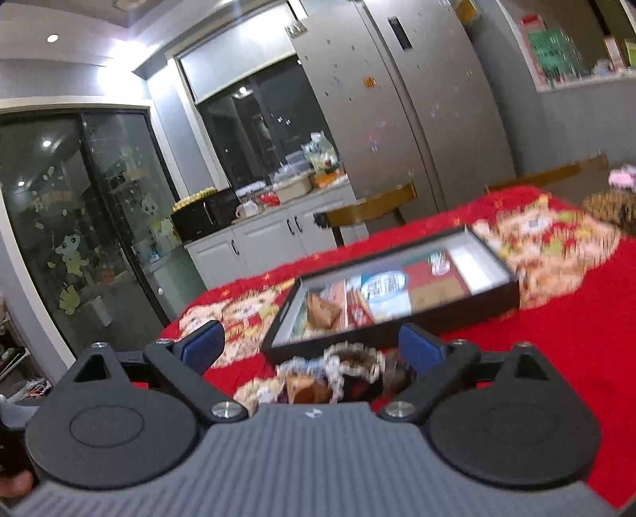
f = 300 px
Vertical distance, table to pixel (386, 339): 2 centimetres
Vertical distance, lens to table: 22 centimetres
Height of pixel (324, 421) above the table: 18 centimetres
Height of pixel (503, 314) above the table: 0 centimetres
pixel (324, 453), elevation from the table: 18 centimetres
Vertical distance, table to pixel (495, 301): 2 centimetres
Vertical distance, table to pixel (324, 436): 18 centimetres
